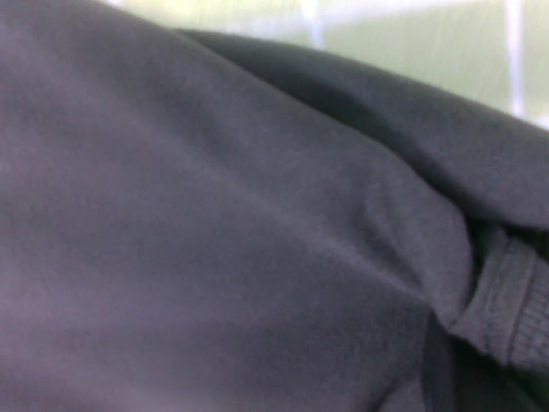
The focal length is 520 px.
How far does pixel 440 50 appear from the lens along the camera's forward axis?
13.0cm

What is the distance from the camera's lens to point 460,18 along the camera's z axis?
12.7 centimetres

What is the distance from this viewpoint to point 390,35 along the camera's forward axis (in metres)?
0.130

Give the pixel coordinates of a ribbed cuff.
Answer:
[531,338]

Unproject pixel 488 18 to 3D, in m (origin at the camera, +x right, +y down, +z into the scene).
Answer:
(0.052, -0.045, 0.126)

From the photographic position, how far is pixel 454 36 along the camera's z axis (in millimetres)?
129

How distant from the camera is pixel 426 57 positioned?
0.131 metres

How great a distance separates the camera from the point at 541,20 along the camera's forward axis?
125 mm

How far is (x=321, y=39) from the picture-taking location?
5.19 inches

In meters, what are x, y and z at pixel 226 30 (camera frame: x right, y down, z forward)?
(-0.012, -0.045, 0.133)

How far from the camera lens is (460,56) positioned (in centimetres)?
13.0
